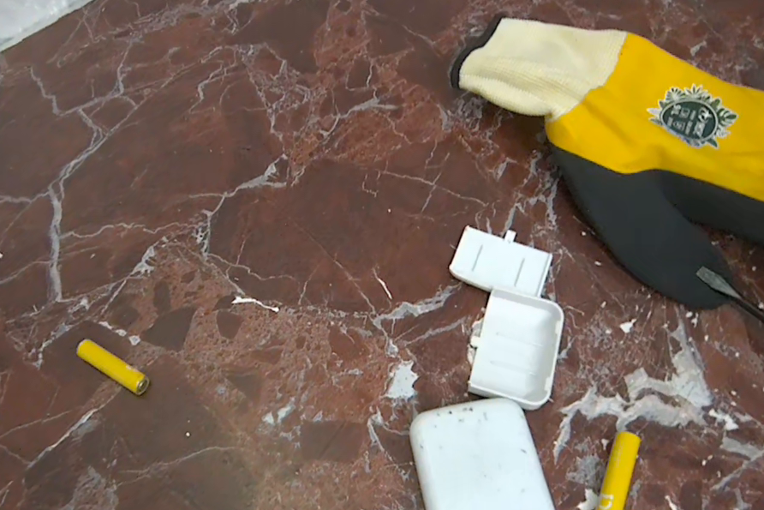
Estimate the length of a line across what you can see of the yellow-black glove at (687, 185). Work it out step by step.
Actual span ≈ 11.8 cm
Edge pixels: (648, 283), (729, 83)
Apparent span = √((729 − 648)² + (283 − 83)²) = 216 px
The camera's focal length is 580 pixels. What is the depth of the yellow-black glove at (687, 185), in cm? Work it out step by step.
Distance from the camera = focal length × actual span / apparent span = 580 × 11.8 / 216 = 31.7 cm
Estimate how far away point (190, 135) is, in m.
0.381
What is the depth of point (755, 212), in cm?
28.8
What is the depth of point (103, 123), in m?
0.392
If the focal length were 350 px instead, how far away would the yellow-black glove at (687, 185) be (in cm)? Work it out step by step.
Distance from the camera = focal length × actual span / apparent span = 350 × 11.8 / 216 = 19.1 cm
